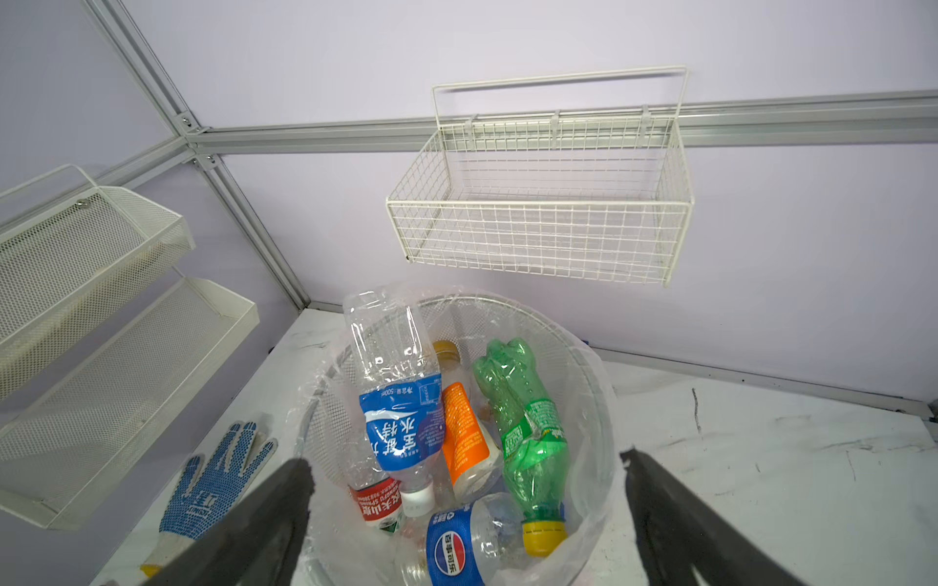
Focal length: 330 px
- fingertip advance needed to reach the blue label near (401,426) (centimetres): 14.9
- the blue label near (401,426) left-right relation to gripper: left
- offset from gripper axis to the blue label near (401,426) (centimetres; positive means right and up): [-5.3, -15.3]
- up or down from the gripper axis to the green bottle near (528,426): down
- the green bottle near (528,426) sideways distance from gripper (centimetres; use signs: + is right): 5.4
